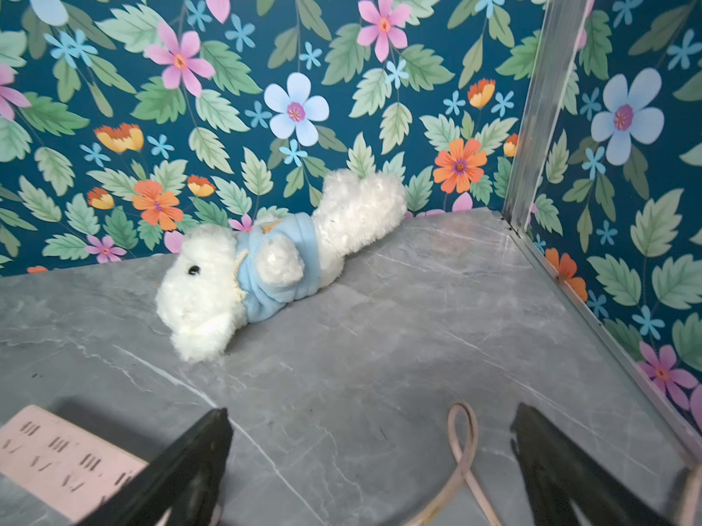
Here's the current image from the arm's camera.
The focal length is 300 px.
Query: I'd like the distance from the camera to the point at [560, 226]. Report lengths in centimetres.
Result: 40.7 centimetres
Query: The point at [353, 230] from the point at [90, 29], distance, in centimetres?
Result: 37.2 centimetres
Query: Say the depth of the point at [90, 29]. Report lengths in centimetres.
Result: 34.5 centimetres
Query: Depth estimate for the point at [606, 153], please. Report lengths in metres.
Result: 0.324 metres
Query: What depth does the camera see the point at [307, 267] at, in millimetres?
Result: 335 millimetres
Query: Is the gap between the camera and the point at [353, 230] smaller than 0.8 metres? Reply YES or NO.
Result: YES
